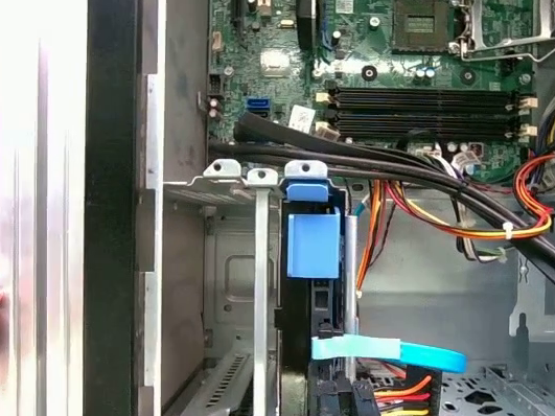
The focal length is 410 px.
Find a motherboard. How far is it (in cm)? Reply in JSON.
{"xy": [342, 60], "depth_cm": 30.9}
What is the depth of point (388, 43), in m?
0.31
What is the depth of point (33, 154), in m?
0.32
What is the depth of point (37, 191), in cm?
32.4
